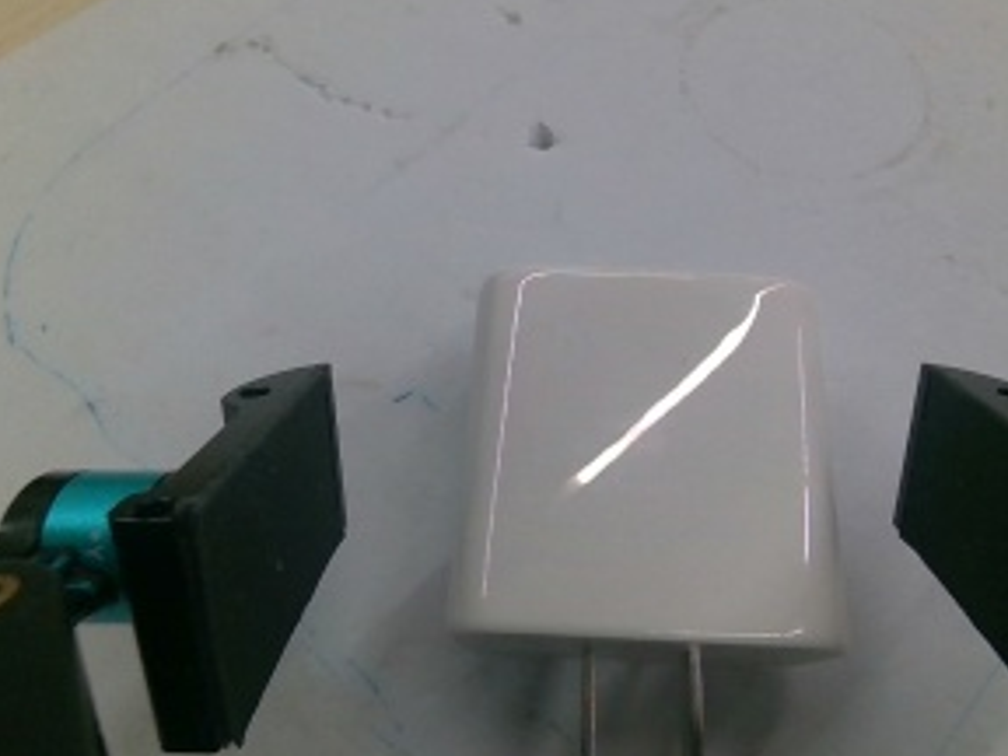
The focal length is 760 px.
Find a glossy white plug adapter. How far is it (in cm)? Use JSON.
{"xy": [649, 463], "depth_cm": 9.6}
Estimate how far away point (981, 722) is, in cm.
10.6
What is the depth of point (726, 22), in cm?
15.7
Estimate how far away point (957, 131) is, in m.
0.147
